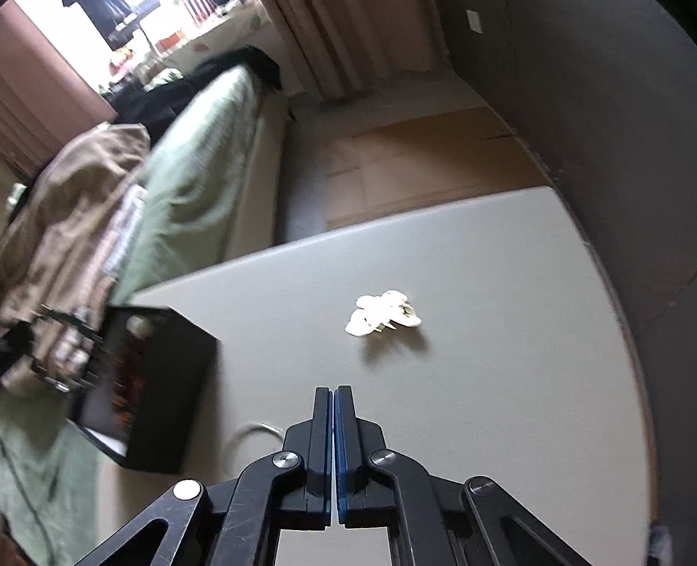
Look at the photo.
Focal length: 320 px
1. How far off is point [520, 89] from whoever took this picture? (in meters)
About 0.714 m
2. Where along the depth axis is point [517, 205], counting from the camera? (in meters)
About 0.211 m
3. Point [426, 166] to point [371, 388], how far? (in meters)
About 0.894 m
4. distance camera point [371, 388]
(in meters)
About 0.181 m
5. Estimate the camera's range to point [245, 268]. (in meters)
About 0.272 m
